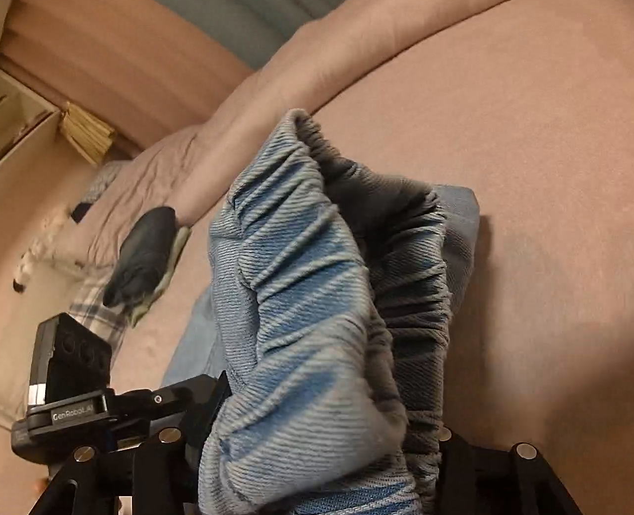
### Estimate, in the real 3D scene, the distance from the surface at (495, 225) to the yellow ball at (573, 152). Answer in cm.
No yellow ball in view

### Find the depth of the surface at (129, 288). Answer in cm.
About 54.5 cm

